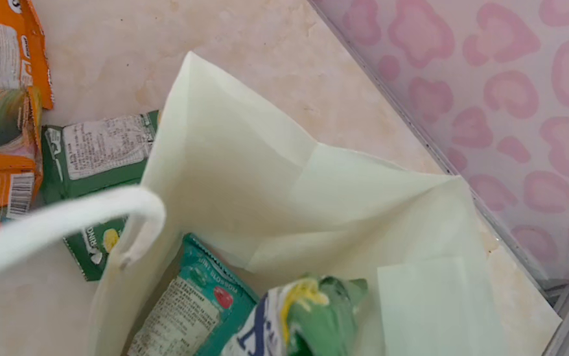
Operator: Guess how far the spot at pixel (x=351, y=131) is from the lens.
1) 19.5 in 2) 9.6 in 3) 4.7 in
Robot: 1
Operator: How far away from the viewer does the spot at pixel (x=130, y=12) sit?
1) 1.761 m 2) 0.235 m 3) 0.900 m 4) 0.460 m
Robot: 4
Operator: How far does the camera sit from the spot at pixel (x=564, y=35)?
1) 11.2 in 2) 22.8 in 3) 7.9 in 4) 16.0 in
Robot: 4
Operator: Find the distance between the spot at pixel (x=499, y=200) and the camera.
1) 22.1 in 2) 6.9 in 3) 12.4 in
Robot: 1
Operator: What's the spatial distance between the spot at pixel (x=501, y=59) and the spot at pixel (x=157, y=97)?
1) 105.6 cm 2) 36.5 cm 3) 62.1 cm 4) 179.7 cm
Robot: 2
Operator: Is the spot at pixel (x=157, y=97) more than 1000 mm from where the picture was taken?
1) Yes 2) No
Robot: 2
